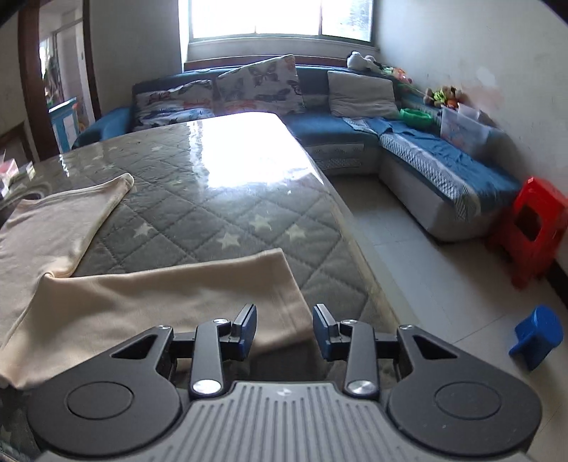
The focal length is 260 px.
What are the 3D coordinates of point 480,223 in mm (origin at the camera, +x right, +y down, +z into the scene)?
(1067, -134, 1139)

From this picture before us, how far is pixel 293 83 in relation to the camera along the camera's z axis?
1712 mm

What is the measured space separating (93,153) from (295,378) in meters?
0.623

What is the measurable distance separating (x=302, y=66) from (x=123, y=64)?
1465mm

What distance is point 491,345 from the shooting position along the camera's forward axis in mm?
806

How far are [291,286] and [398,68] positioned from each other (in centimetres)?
268.6

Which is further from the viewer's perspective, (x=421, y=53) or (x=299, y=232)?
(x=421, y=53)

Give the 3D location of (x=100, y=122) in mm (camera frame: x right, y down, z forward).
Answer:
(-1180, -808, 1257)

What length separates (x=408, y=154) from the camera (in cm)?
131.6

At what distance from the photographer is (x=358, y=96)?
5.914 feet

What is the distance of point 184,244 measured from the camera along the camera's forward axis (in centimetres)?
24.4

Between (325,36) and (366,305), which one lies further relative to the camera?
(325,36)

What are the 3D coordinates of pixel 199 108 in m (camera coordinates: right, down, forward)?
(-0.594, -0.979, 1.616)

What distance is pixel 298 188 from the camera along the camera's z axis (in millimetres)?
318

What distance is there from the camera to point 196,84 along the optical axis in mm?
1593

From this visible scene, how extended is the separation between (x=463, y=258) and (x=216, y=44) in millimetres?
2746

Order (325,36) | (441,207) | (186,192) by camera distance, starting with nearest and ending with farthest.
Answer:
(186,192) → (441,207) → (325,36)

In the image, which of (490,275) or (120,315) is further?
(490,275)

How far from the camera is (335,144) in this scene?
152.5 centimetres

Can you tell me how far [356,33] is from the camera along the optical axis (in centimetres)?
217.3

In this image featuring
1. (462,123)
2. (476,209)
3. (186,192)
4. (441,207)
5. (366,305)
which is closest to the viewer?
(366,305)

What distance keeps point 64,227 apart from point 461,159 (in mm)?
1760

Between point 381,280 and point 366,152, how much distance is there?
1571 mm
